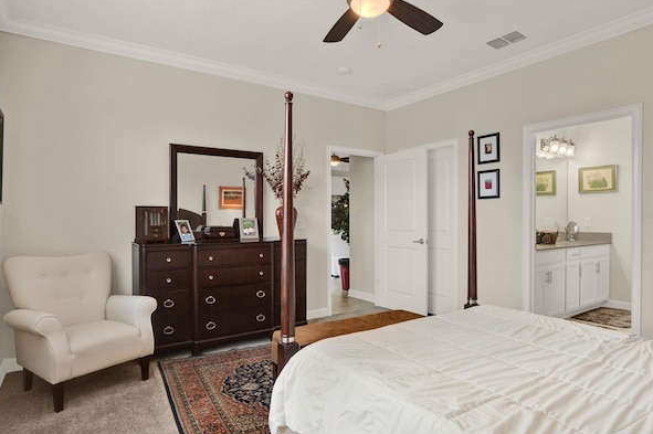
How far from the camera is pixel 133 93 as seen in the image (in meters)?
3.72

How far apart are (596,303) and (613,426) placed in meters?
4.95

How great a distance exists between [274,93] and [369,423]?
3886 millimetres

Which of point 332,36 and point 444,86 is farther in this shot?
point 444,86

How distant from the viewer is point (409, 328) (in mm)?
2072

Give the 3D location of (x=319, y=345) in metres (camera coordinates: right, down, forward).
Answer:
(-0.03, 0.57, 1.80)

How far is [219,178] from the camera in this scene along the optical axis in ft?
13.6

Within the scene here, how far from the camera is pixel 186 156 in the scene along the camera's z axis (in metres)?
3.97

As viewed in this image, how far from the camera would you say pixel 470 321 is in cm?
220

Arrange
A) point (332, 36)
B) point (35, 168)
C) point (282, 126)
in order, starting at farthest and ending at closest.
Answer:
1. point (282, 126)
2. point (35, 168)
3. point (332, 36)

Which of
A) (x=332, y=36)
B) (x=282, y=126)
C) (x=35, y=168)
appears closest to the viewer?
(x=332, y=36)

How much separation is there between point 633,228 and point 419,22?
2.34 metres

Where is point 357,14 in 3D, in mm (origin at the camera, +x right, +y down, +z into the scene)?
(189, -1231, 2438)

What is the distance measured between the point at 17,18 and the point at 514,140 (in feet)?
14.7

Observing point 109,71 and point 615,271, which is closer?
point 109,71

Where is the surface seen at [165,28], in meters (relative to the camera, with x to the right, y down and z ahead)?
(-1.33, -1.56, 3.30)

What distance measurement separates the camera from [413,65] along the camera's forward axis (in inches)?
163

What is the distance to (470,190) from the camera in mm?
3024

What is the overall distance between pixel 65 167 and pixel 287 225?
8.17ft

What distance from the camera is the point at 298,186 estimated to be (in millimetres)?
4479

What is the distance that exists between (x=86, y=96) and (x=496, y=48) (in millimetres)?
3716

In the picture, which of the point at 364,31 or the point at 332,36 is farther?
the point at 364,31

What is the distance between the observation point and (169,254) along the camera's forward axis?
3442 mm
